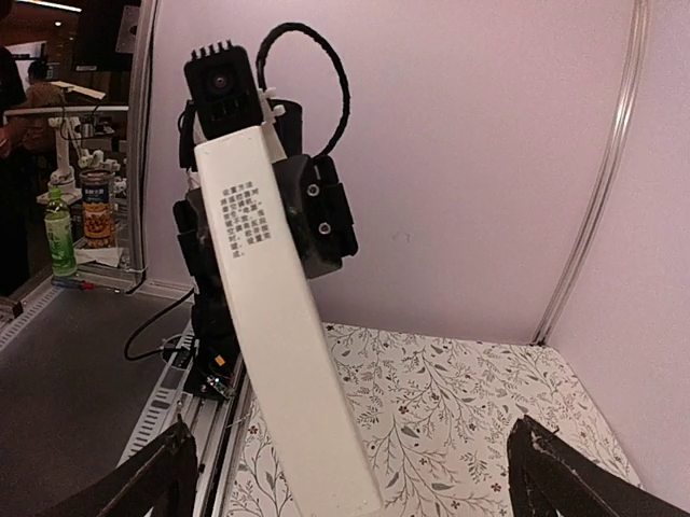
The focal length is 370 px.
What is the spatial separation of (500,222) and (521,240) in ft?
0.247

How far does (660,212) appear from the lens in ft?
1.786

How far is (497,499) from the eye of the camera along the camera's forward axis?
1.399ft

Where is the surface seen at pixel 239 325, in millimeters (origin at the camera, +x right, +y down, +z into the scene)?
(-36, 23, 118)

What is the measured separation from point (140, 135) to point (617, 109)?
104.3cm

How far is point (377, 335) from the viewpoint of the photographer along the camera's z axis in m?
0.772

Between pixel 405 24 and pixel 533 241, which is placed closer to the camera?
pixel 405 24

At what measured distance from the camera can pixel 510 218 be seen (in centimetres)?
75.6

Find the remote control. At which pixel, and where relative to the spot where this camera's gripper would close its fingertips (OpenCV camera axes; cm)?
(283, 334), offset (-2.2, -2.7, 2.4)

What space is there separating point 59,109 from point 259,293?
0.929 meters

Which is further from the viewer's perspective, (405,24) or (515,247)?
(515,247)

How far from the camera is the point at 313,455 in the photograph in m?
0.108

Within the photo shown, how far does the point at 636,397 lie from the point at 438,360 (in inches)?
16.99

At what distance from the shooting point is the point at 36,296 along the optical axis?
61.0cm

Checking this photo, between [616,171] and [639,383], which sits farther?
[616,171]

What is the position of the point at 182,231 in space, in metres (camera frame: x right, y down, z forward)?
(-0.095, -0.014, 0.198)

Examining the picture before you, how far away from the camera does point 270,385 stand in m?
0.114

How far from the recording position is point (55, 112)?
2.146ft
